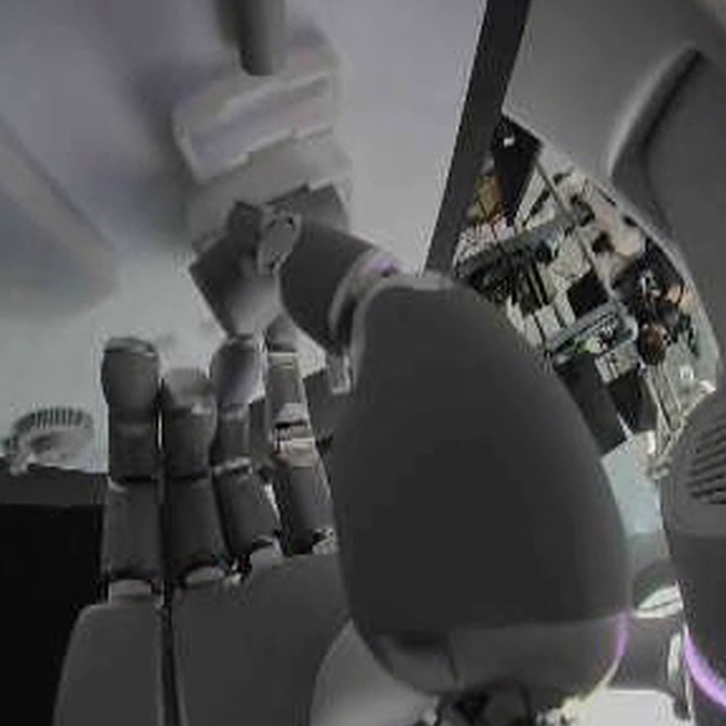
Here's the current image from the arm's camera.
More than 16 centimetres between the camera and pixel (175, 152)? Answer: no
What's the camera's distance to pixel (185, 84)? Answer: Its depth is about 8.0 centimetres.
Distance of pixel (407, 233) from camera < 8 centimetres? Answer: no
